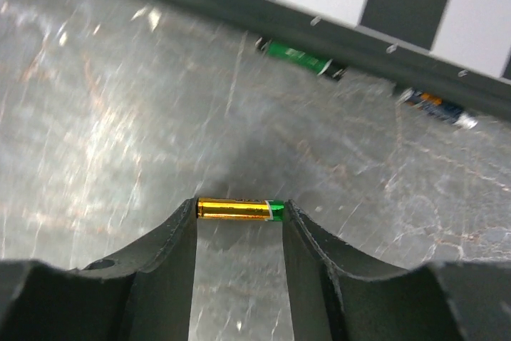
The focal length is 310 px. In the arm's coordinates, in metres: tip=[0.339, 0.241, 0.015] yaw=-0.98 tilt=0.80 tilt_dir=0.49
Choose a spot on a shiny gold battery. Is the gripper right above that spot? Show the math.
Shiny gold battery: at (233, 209)
Where the gripper would land: (241, 205)
Error right in the image ≈ -0.005 m
Error up in the image ≈ 0.000 m
Image right, in the arm's axes = (cos(yaw), sin(yaw)) = (cos(-0.98), sin(-0.98)) = (0.557, -0.830)
Image up, in the arm's axes = (-sin(yaw), cos(yaw)) = (0.830, 0.557)
Move = error right × image right + error up × image up = -0.005 × (0.557, -0.830) + 0.000 × (0.830, 0.557) = (-0.003, 0.004) m
Goal = tip + move = (0.339, 0.241) + (-0.003, 0.004) = (0.336, 0.245) m
Length of the move = √((-0.003)² + 0.004²) = 0.005 m
Lined up (within 0.02 m)? 0.005 < 0.02, so yes
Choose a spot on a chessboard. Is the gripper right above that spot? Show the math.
Chessboard: at (471, 26)
Where the gripper would land: (241, 205)
Error right in the image ≈ 0.099 m
Error up in the image ≈ 0.081 m
Image right, in the arm's axes = (cos(yaw), sin(yaw)) = (cos(-0.98), sin(-0.98)) = (0.557, -0.830)
Image up, in the arm's axes = (-sin(yaw), cos(yaw)) = (0.830, 0.557)
Move = error right × image right + error up × image up = 0.099 × (0.557, -0.830) + 0.081 × (0.830, 0.557) = (0.122, -0.037) m
Goal = tip + move = (0.339, 0.241) + (0.122, -0.037) = (0.461, 0.204) m
Length of the move = √(0.122² + (-0.037)²) = 0.127 m
Lined up (within 0.02 m)? 0.127 ≥ 0.02, so no
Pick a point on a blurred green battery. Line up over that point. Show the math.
Blurred green battery: at (298, 57)
Where the gripper would land: (241, 205)
Error right in the image ≈ 0.025 m
Error up in the image ≈ 0.069 m
Image right, in the arm's axes = (cos(yaw), sin(yaw)) = (cos(-0.98), sin(-0.98)) = (0.557, -0.830)
Image up, in the arm's axes = (-sin(yaw), cos(yaw)) = (0.830, 0.557)
Move = error right × image right + error up × image up = 0.025 × (0.557, -0.830) + 0.069 × (0.830, 0.557) = (0.071, 0.018) m
Goal = tip + move = (0.339, 0.241) + (0.071, 0.018) = (0.410, 0.259) m
Length of the move = √(0.071² + 0.018²) = 0.073 m
Lined up to begin with (within 0.02 m)? 0.073 ≥ 0.02, so no
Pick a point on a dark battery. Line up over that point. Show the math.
Dark battery: at (436, 106)
Where the gripper would land: (241, 205)
Error right in the image ≈ 0.094 m
Error up in the image ≈ 0.047 m
Image right, in the arm's axes = (cos(yaw), sin(yaw)) = (cos(-0.98), sin(-0.98)) = (0.557, -0.830)
Image up, in the arm's axes = (-sin(yaw), cos(yaw)) = (0.830, 0.557)
Move = error right × image right + error up × image up = 0.094 × (0.557, -0.830) + 0.047 × (0.830, 0.557) = (0.091, -0.052) m
Goal = tip + move = (0.339, 0.241) + (0.091, -0.052) = (0.430, 0.189) m
Length of the move = √(0.091² + (-0.052)²) = 0.105 m
Lined up to begin with (within 0.02 m)? 0.105 ≥ 0.02, so no
